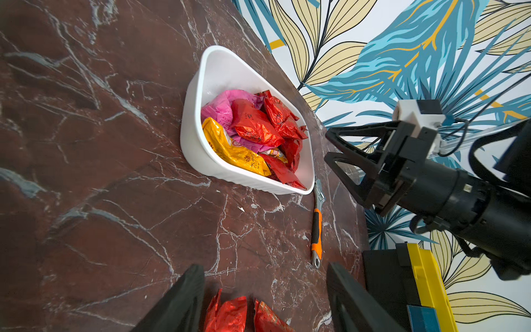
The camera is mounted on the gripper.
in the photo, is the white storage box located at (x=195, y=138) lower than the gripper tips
no
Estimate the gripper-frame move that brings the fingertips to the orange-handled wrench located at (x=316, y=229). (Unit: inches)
4.5 to the right, then 8.6 down, then 9.7 forward
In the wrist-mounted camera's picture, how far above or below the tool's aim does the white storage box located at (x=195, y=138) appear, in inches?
1.0 up
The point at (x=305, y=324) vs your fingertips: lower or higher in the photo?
lower
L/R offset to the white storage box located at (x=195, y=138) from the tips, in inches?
2.8 to the left
